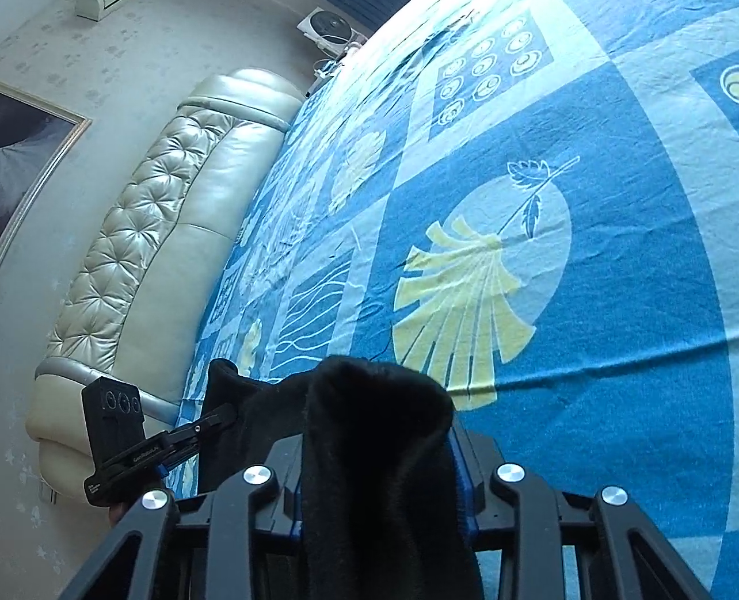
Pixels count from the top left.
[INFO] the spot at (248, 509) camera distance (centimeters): 6.4
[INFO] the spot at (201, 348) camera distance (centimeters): 90.4
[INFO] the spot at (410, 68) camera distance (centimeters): 43.6
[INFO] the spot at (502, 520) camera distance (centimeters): 6.2
